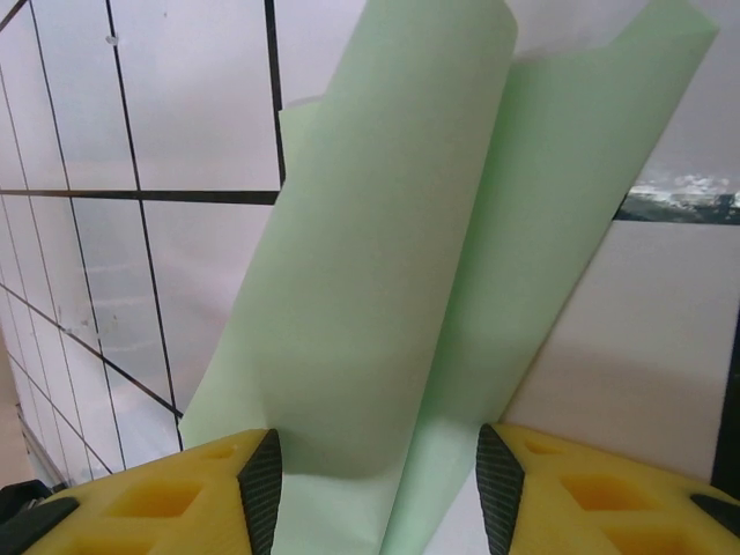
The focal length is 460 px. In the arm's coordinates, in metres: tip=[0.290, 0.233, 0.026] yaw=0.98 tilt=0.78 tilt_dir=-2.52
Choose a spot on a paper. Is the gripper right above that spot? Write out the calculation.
Paper: pixel (393, 289)
Where the gripper would land: (394, 441)
Offset right in the picture ~ 0.004 m
Offset up in the picture ~ 0.034 m
Picture right, in the arm's axes = (cos(yaw), sin(yaw)) = (cos(0.98), sin(0.98)) = (0.557, 0.830)
Picture up, in the arm's axes = (-sin(yaw), cos(yaw)) = (-0.830, 0.557)
Move = offset right * picture right + offset up * picture up = 0.004 * (0.557, 0.830) + 0.034 * (-0.830, 0.557) = (-0.026, 0.022) m
New position = tip + move = (0.290, 0.233) + (-0.026, 0.022) = (0.264, 0.255) m
Length of the move = sqrt((-0.026)**2 + 0.022**2) = 0.034 m
Lined up (within 0.02 m)? 0.034 >= 0.02, so no
